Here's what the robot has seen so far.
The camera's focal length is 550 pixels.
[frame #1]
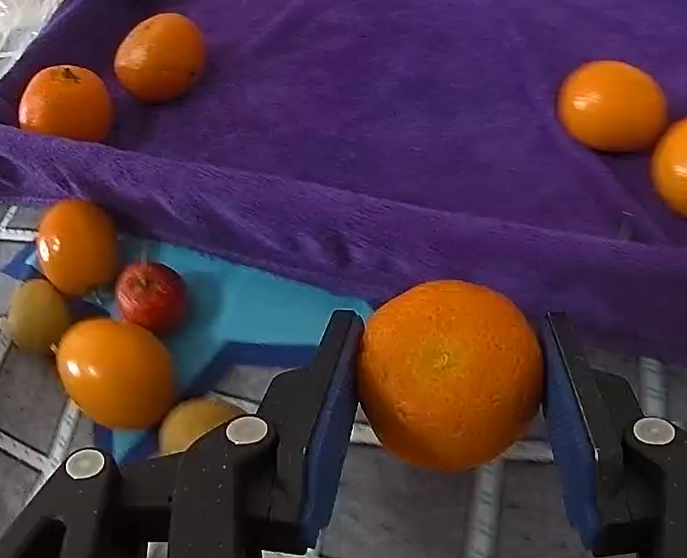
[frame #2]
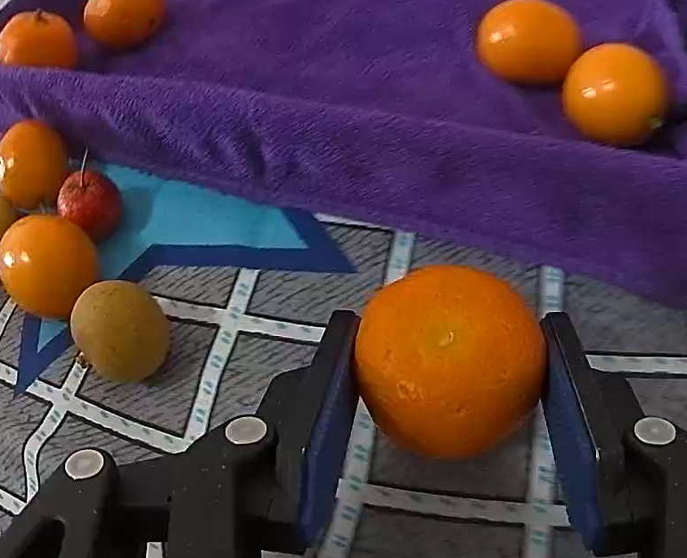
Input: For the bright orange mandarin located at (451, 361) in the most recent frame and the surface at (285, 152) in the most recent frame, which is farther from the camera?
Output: the surface at (285, 152) in the most recent frame
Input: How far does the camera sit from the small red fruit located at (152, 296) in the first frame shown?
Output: about 6.2 inches
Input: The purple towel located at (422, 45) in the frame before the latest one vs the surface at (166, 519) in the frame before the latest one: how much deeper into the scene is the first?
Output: about 5.4 inches
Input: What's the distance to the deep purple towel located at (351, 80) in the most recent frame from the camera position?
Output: about 7.6 inches
